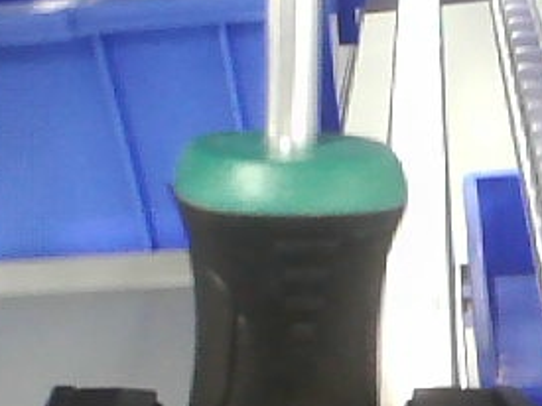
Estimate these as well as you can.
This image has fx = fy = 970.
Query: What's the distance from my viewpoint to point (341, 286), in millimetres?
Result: 97 millimetres
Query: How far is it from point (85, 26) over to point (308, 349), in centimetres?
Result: 41.8 centimetres
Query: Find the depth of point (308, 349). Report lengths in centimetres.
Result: 9.7 centimetres
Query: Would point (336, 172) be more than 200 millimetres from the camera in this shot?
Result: No
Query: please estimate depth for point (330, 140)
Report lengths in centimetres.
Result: 10.5 centimetres
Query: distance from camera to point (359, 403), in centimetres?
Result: 10.0 centimetres
